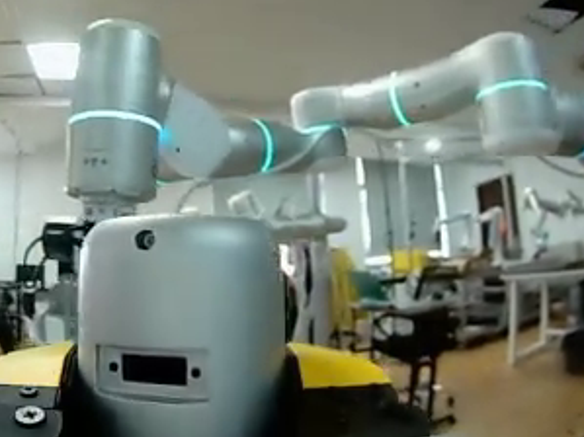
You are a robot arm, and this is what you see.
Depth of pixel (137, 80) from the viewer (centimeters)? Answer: About 37.1 cm
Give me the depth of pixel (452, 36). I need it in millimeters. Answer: About 3089 mm
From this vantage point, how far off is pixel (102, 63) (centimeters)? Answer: About 35.7 cm
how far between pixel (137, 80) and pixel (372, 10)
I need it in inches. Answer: About 109.7 in
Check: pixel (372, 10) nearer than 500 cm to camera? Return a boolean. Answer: True
